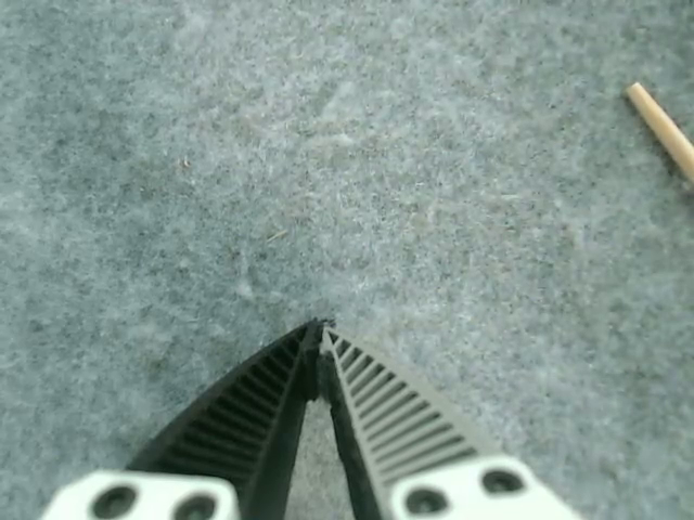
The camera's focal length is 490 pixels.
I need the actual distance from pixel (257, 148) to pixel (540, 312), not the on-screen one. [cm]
9.2 centimetres
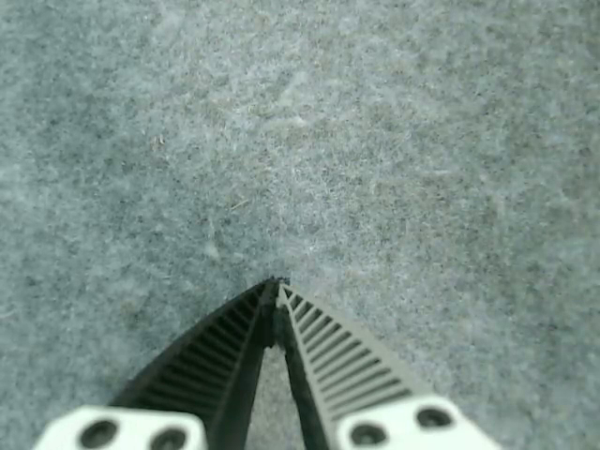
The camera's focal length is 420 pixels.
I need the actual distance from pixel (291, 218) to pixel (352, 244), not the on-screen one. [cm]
2.1 centimetres
